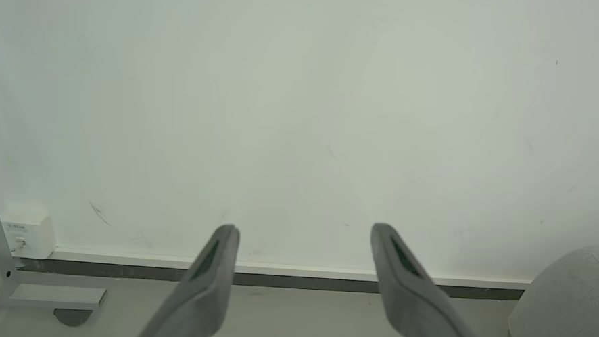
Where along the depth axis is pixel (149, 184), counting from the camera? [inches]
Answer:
26.3 in
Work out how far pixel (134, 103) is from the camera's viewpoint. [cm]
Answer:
61.1 cm
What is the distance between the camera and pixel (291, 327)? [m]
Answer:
0.688 m
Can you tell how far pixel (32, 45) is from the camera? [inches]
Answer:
22.1 in
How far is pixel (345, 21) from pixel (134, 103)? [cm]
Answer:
40.1 cm
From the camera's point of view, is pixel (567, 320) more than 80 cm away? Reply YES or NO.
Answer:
NO
